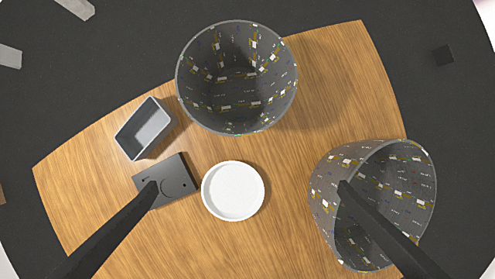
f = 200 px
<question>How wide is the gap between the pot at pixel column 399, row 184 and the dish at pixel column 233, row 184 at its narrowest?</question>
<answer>Approximately 88 millimetres.</answer>
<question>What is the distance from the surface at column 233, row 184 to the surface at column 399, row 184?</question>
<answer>Approximately 359 millimetres.</answer>
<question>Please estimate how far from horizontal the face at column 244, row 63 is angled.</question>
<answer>Approximately 77 degrees.</answer>
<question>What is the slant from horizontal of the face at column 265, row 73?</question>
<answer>Approximately 78 degrees.</answer>
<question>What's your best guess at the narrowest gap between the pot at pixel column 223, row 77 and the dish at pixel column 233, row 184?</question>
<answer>Approximately 64 millimetres.</answer>
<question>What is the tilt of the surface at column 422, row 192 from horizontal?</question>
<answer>Approximately 88 degrees.</answer>
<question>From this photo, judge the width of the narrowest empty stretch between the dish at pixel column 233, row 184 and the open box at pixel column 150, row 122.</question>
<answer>Approximately 110 millimetres.</answer>
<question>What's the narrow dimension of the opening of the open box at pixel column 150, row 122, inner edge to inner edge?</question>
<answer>Approximately 63 millimetres.</answer>
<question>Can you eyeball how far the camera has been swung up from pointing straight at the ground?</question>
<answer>Approximately 2 degrees.</answer>
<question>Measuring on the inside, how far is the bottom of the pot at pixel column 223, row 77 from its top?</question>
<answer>Approximately 140 millimetres.</answer>
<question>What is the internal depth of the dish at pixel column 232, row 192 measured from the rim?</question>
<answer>Approximately 15 millimetres.</answer>
